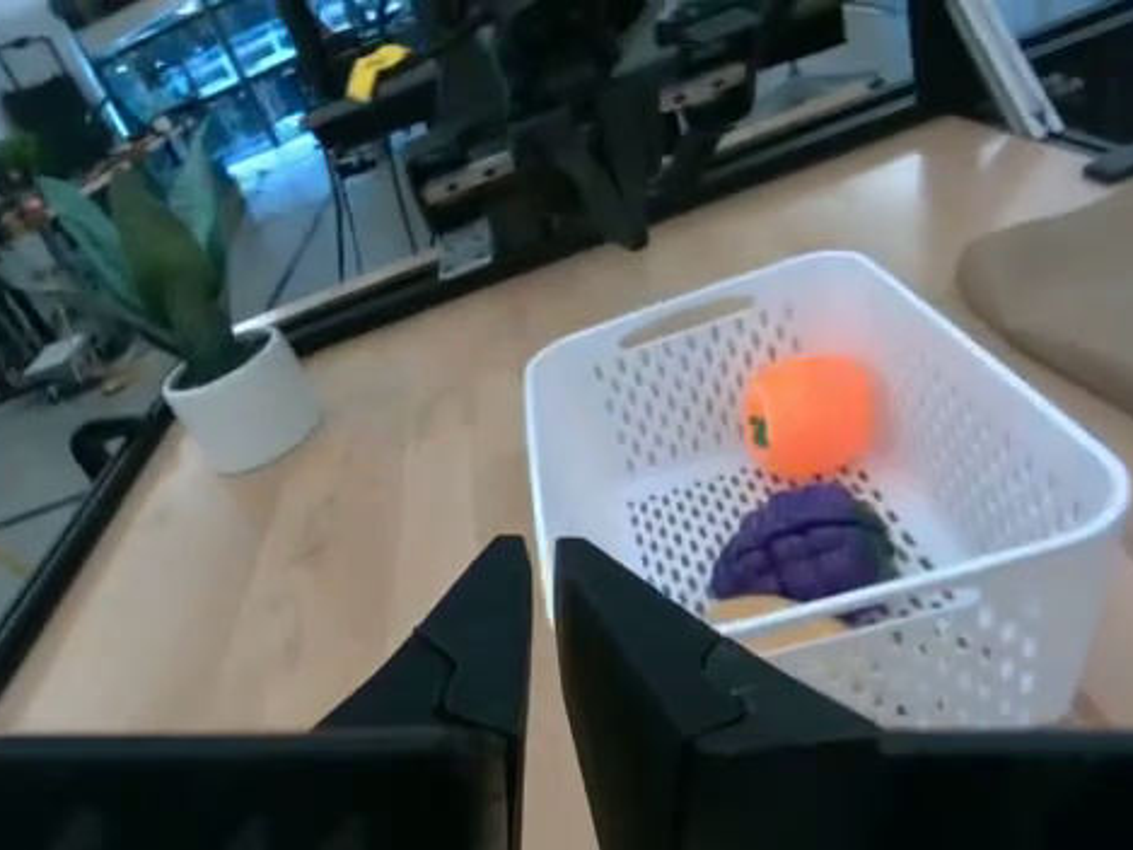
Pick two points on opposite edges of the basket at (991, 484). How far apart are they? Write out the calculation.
Real span ≈ 21.2 cm
Opposite edges: (524, 377), (1113, 568)
Span in the image = √((1113 − 524)² + (568 − 377)²) = 619 px
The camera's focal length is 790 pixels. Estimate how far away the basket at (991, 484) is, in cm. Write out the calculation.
Distance = focal length × real span ÷ span in the image = 790 × 21.2 ÷ 619 = 27.1 cm
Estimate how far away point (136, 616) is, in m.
0.469
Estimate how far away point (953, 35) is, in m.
0.592
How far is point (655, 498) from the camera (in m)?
0.373
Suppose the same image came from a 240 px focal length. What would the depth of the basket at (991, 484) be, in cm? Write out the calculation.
Distance = focal length × real span ÷ span in the image = 240 × 21.2 ÷ 619 = 8.2 cm
